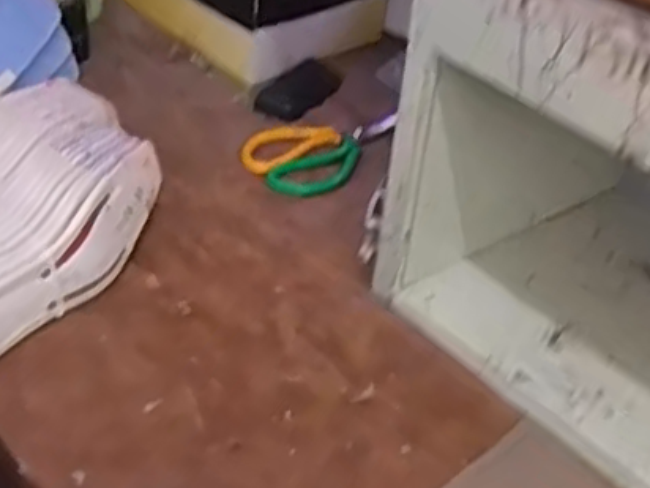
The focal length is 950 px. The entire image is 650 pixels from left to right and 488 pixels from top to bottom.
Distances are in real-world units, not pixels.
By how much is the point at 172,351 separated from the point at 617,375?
320 mm

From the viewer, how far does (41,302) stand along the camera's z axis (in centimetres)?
67.7

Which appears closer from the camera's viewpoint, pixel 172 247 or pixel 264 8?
pixel 172 247

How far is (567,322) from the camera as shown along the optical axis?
28.44 inches

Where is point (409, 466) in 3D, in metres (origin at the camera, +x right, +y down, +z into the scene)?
(0.055, 0.145, 0.619)

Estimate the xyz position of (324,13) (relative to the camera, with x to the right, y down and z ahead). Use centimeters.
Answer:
(-0.1, -24.1, 98.4)

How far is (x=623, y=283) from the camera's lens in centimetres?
77.5

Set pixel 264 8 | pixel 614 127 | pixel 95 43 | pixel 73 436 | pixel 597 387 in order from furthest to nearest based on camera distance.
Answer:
pixel 95 43
pixel 264 8
pixel 597 387
pixel 73 436
pixel 614 127

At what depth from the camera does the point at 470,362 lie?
683 millimetres

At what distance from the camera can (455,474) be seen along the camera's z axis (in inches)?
24.14

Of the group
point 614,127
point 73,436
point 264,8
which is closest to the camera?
point 614,127

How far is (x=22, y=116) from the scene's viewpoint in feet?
2.56

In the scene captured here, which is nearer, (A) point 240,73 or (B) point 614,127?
(B) point 614,127

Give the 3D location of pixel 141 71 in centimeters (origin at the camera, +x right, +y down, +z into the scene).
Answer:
(-19.7, -18.5, 101.0)

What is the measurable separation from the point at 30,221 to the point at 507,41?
1.186ft

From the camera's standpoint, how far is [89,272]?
70.4 cm

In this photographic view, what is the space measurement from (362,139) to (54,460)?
1.454 ft

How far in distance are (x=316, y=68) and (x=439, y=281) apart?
0.35m

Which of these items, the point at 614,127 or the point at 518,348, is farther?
the point at 518,348

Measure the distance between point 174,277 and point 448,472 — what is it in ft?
0.88

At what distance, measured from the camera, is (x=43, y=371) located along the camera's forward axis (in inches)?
25.40

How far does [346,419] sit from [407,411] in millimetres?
44

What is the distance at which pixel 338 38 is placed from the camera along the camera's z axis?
1.01 meters
